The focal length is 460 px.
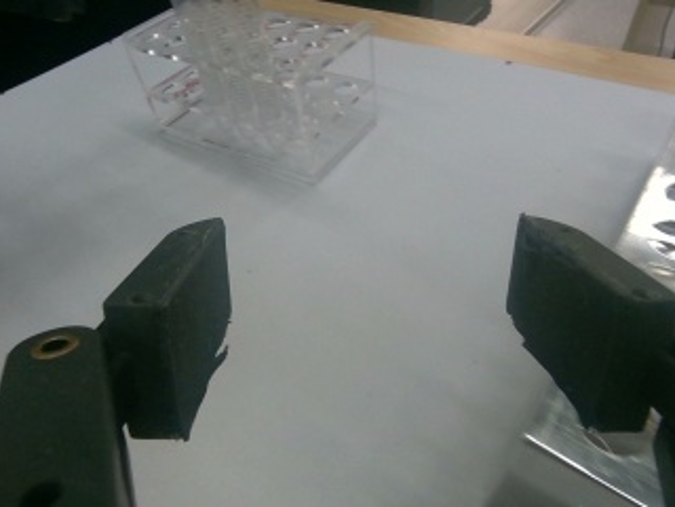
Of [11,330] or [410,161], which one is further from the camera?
[410,161]

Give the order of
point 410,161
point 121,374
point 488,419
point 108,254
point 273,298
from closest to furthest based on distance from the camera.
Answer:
point 121,374 → point 488,419 → point 273,298 → point 108,254 → point 410,161

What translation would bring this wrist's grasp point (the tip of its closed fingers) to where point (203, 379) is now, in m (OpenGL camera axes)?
(-0.033, -0.017, 0.028)

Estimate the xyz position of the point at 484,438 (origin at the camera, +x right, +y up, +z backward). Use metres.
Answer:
(0.059, -0.074, -0.183)

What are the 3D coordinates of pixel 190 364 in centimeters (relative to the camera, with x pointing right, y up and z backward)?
(-2.5, -1.9, -7.9)

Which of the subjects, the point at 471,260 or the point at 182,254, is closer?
the point at 182,254

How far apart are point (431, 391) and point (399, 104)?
23.5 centimetres

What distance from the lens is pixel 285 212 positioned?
0.935 feet

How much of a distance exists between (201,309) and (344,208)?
203 mm

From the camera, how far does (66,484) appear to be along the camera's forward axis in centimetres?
4.7

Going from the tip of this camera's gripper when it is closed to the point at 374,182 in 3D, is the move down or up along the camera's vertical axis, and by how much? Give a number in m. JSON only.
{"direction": "up", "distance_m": 0.052}

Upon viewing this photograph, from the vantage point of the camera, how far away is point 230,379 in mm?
212

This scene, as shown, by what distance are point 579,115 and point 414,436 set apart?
0.851ft

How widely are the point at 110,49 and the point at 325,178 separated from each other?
343 millimetres

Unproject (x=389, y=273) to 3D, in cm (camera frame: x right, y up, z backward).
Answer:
(2.7, -1.1, -24.4)

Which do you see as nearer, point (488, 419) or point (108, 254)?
point (488, 419)

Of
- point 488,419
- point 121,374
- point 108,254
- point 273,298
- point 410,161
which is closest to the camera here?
point 121,374

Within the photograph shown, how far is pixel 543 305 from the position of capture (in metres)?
0.090

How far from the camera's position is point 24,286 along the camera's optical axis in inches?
10.42

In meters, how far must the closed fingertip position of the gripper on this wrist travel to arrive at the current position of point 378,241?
0.150

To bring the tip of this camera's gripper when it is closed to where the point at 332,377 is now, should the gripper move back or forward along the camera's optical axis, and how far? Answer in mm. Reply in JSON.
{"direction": "forward", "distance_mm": 95}

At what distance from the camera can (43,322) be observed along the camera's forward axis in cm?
24.5

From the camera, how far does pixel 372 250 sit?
0.840 ft

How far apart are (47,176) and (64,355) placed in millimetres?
332

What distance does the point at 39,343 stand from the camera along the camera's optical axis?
68mm

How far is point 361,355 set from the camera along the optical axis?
0.213m

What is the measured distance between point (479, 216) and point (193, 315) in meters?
0.216
